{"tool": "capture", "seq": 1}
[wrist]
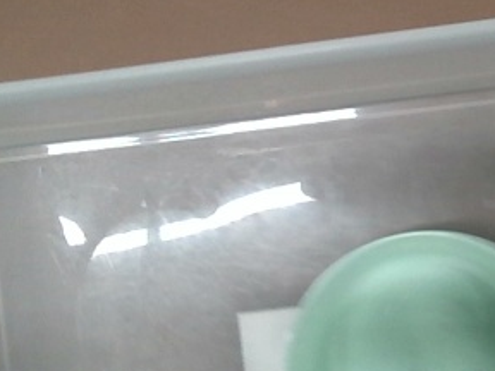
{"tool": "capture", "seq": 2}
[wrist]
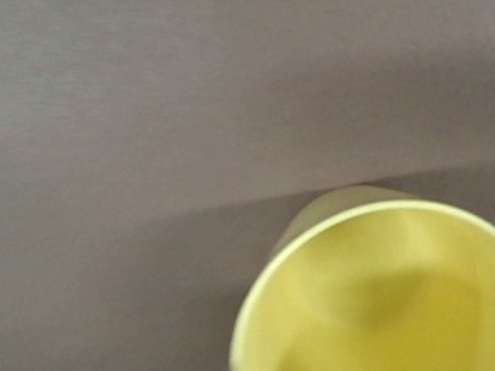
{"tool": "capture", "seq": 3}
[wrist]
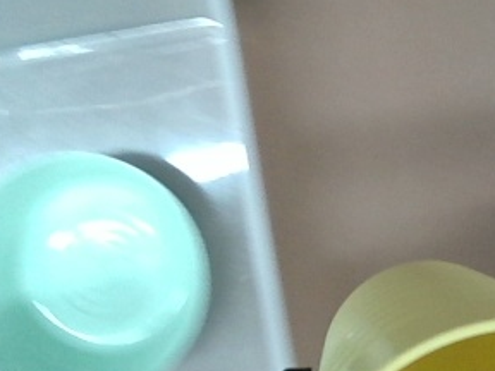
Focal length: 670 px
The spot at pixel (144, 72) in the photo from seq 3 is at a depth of 36.7 centimeters.
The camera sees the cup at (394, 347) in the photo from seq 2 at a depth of 21.7 centimeters.
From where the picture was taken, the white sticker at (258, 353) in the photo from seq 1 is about 32.2 centimeters away.
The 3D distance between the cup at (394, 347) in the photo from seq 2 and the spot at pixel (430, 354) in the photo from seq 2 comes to 1.7 centimeters.
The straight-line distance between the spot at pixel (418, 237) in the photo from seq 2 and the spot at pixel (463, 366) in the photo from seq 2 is 5.1 centimeters.
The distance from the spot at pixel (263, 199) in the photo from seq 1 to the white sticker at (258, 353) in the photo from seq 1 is 7.3 centimeters.
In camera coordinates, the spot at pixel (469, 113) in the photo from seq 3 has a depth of 35.1 centimeters.
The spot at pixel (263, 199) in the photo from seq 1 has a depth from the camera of 32.0 centimeters.
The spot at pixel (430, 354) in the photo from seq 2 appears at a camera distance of 20.2 centimeters.
